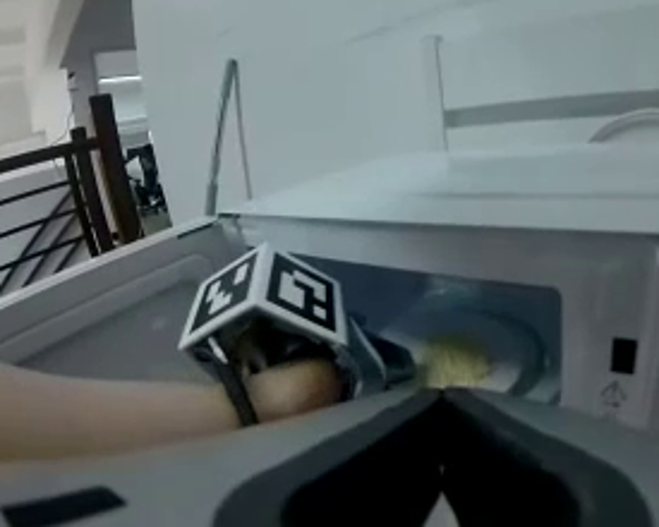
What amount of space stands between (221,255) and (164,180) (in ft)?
4.174

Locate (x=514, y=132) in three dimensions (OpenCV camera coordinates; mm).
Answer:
(233, -168, 403)

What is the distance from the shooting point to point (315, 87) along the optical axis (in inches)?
26.22

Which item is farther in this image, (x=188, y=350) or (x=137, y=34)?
(x=137, y=34)

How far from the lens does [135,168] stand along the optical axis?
5.713 metres

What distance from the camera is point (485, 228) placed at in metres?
0.161

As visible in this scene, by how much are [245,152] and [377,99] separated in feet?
1.518

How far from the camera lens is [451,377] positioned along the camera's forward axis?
0.358 metres

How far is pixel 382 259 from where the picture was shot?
22.3cm

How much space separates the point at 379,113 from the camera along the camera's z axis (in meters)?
0.577

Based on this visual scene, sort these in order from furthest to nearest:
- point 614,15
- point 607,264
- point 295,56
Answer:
1. point 295,56
2. point 614,15
3. point 607,264

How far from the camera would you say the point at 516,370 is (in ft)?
1.095

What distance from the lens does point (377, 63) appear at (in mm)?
542

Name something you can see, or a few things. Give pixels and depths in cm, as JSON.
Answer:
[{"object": "plate", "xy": [470, 362], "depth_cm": 36.6}]

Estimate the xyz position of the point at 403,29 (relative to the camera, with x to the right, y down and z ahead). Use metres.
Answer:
(0.097, -0.360, 0.482)

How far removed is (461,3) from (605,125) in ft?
0.881

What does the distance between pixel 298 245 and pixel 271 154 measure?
2.039ft

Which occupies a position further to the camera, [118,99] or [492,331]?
[118,99]
